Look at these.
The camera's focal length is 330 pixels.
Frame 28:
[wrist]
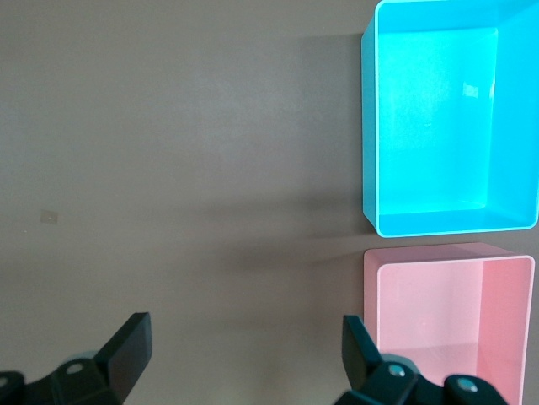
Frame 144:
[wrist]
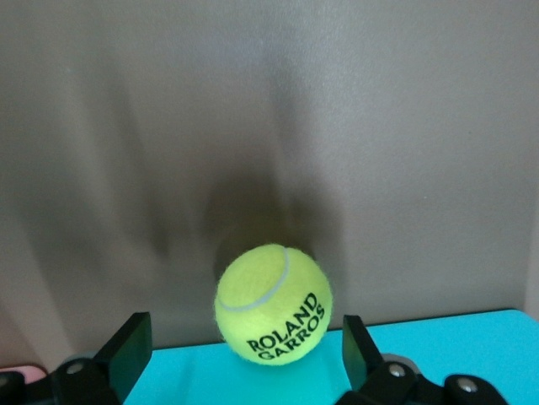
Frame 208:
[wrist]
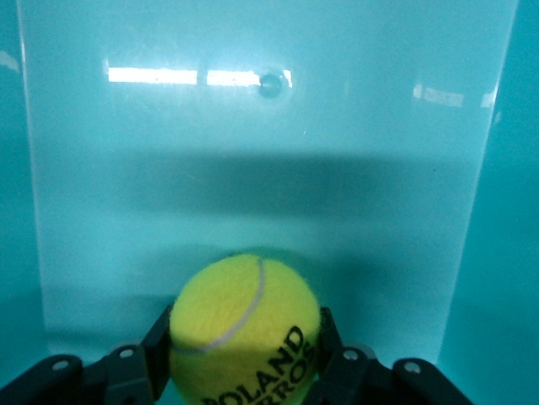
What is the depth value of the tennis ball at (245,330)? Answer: 11.1 centimetres
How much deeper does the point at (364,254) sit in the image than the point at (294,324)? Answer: 5.1 centimetres
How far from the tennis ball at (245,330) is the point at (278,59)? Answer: 11.4 centimetres
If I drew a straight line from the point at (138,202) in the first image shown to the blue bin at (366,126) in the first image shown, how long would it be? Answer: 40.0 centimetres
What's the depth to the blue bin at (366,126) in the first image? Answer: 50.7 centimetres
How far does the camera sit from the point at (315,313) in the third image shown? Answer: 12.8 centimetres
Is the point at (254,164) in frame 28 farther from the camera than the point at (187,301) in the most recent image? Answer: yes
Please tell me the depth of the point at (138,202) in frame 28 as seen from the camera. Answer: 56.1 centimetres
